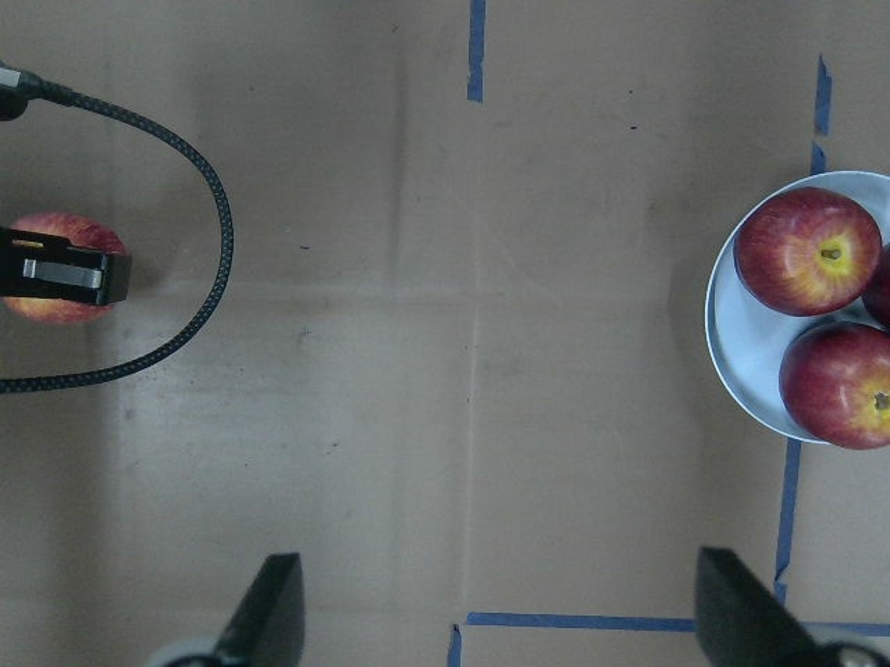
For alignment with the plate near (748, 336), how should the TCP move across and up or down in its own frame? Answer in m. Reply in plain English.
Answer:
It's 0.195 m right and 0.029 m up.
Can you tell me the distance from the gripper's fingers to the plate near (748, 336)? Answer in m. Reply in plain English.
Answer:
Close to 0.350 m.
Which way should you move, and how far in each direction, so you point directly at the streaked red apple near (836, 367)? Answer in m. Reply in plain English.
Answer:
Shift it 0.227 m right and 0.015 m up.
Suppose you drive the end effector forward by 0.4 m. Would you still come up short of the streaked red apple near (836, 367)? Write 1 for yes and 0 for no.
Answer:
0
